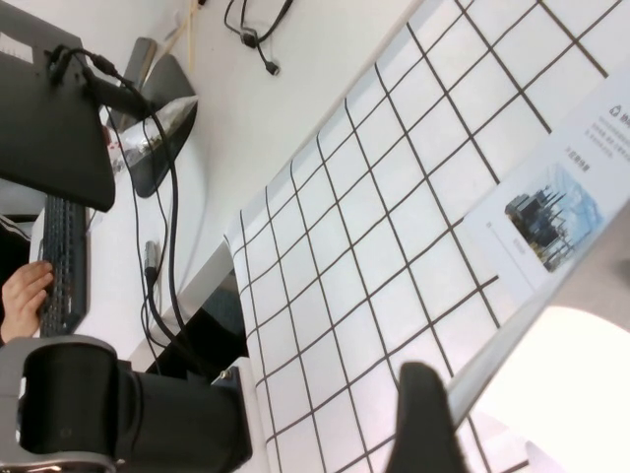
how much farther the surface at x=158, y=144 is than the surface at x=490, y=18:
45.0 centimetres
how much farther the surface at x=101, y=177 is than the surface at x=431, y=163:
25.1 centimetres
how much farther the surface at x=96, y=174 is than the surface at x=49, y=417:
26.9 centimetres
